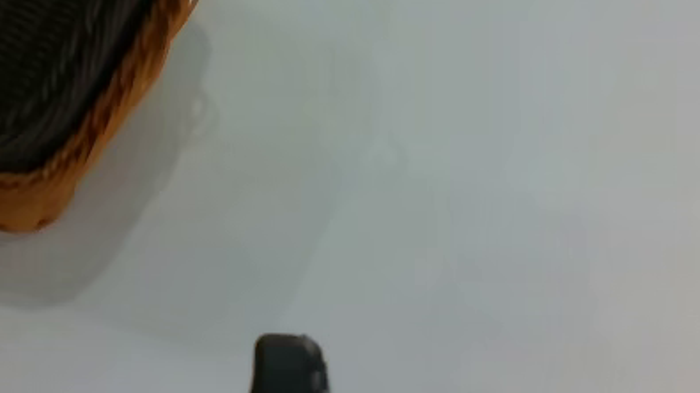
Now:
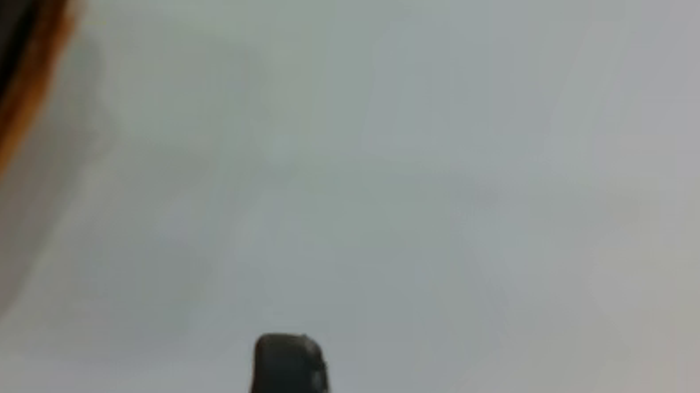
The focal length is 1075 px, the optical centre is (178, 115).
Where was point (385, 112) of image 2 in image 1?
[487, 128]
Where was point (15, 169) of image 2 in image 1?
[115, 143]
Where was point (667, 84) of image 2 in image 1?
out of view
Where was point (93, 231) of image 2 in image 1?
[186, 211]
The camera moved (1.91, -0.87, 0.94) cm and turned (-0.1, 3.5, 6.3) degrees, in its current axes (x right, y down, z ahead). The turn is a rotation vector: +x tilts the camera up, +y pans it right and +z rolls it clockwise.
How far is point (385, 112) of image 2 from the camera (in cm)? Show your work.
Match in image 1: (487, 128)
Lens distortion: small
Without the rotation = (487, 128) rotated by (0.1, -3.5, -6.3) degrees = (417, 96)
Parallax in x = 417 − 385 = 32 px
Pixels from centre = 417 − 178 = 239 px
Depth = (focal length × move right − pixels from centre × move ahead) ÷ parallax = (1075 × 1.91 − 239 × 0.94) ÷ 32 = (2053.25 − 224.66) ÷ 32 = 1828.59 ÷ 32 = 57.1 cm
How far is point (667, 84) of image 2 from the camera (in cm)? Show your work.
Match in image 1: out of view, so can't triangulate
Estimated depth ≈ 58.8 cm
